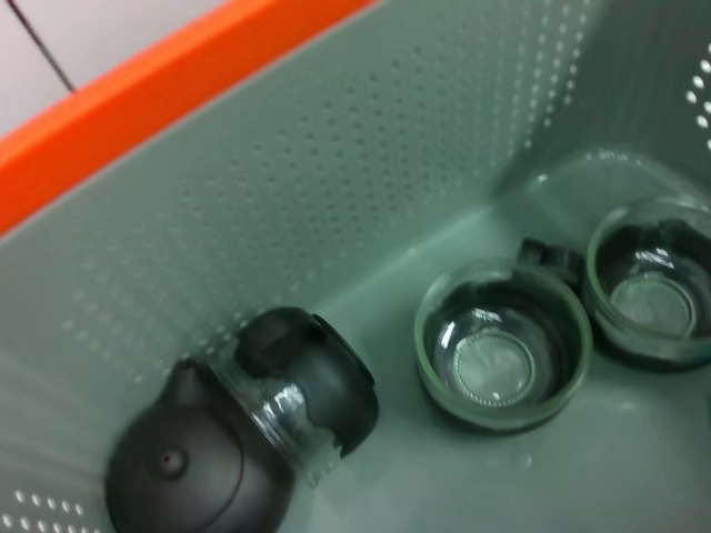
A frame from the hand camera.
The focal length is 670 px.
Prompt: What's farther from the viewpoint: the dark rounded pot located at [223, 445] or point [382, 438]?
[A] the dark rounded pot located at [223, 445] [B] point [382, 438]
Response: B

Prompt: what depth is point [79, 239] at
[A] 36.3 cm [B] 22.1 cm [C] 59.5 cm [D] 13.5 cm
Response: B

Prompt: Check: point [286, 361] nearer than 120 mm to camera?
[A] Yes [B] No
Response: B

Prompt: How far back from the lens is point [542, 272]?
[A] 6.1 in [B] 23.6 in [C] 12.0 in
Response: C

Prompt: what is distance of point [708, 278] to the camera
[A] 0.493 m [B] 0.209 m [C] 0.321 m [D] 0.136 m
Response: C

